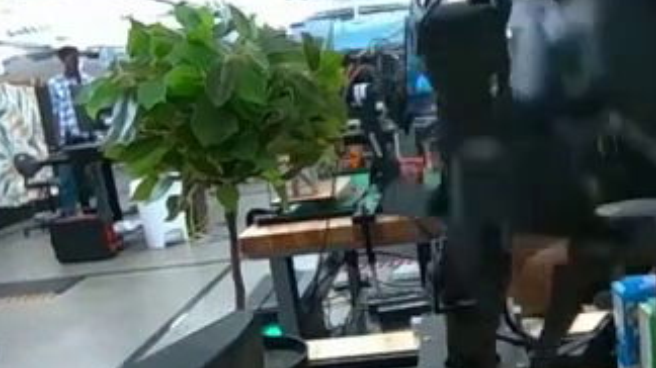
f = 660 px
- the spot at pixel x=452, y=33 z-depth: 0.599m
- the spot at pixel x=116, y=237 depth from viewpoint: 5.482m
- farther of the potted plant at x=223, y=124 and the spot at pixel x=541, y=27: the potted plant at x=223, y=124
